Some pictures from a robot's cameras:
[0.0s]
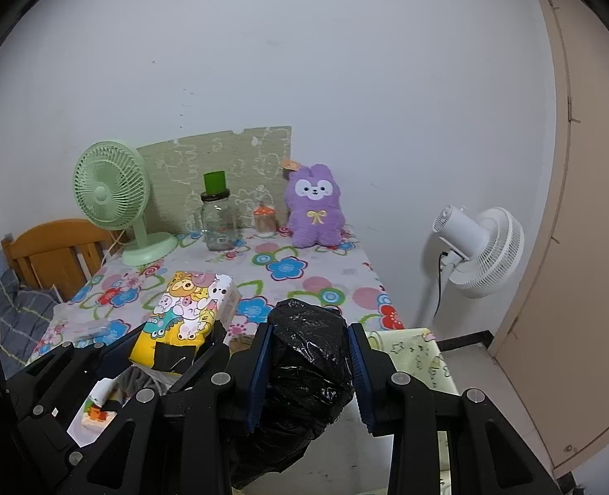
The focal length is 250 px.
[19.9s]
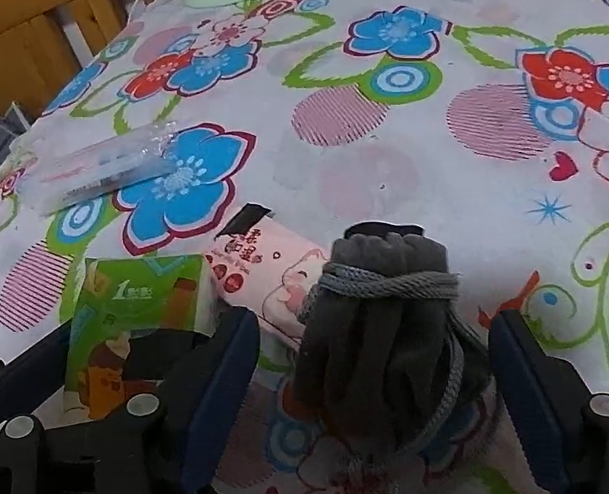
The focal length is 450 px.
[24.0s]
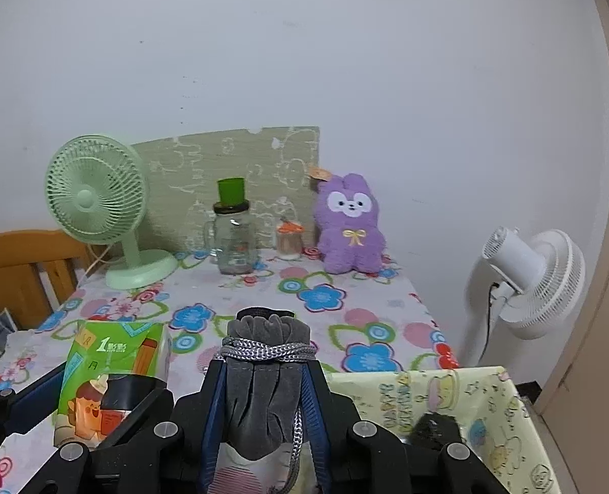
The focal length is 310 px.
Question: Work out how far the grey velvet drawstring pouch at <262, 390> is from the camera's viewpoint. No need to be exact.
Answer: approximately 10 cm

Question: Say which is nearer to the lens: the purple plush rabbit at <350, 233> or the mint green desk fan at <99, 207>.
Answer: the mint green desk fan

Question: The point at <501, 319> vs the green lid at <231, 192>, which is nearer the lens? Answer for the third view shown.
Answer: the green lid at <231, 192>

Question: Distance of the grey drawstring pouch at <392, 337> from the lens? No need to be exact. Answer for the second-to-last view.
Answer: approximately 12 cm

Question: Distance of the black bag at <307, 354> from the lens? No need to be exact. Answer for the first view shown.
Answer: approximately 10 cm

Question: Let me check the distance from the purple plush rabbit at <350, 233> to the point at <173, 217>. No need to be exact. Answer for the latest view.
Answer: approximately 42 cm

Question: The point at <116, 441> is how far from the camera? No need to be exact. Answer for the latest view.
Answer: approximately 8 cm

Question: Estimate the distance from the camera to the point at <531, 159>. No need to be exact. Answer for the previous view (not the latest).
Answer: approximately 18 cm

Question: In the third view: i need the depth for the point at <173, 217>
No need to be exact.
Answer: approximately 71 cm

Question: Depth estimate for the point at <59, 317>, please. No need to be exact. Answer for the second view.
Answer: approximately 20 cm

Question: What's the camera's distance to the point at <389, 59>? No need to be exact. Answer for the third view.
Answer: approximately 60 cm

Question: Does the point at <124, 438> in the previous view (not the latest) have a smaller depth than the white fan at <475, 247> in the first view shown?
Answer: yes

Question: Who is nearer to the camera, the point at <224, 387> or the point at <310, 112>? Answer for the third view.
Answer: the point at <224, 387>

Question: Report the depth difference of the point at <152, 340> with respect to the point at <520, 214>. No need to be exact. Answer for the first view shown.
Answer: approximately -63 cm

